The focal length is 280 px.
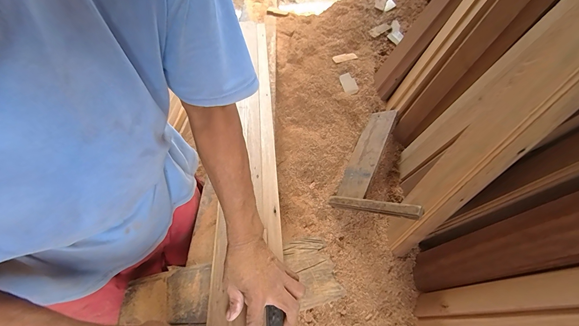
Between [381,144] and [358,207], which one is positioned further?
[381,144]

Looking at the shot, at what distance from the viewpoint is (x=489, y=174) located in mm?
537

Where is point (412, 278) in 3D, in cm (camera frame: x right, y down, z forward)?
(35.7, 33.4, 79.3)

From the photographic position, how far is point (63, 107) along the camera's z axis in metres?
0.216

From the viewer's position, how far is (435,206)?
0.637m

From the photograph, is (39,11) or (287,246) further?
(287,246)

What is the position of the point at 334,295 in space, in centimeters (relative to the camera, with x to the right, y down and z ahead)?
(8.2, 23.8, 49.5)

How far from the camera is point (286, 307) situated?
397 millimetres

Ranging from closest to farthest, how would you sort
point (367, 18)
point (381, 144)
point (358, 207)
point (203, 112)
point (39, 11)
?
point (39, 11), point (203, 112), point (358, 207), point (381, 144), point (367, 18)

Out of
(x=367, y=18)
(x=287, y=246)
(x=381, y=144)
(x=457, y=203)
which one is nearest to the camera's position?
(x=287, y=246)

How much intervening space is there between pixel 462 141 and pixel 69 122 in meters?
0.675

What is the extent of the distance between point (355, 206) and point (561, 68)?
1.728 feet

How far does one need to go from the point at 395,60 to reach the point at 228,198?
93.2 centimetres

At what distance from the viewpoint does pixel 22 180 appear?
216mm

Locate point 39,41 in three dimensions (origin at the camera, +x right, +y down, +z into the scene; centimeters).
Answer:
(-16.4, -8.0, 18.3)

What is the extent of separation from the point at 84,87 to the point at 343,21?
117.1 centimetres

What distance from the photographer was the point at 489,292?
0.542 metres

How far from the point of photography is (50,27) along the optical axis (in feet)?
0.603

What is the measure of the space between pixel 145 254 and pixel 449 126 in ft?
2.541

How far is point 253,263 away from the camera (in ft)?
1.306

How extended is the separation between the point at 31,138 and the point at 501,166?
26.67 inches

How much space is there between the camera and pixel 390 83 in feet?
3.299

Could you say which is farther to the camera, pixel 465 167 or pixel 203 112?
pixel 465 167
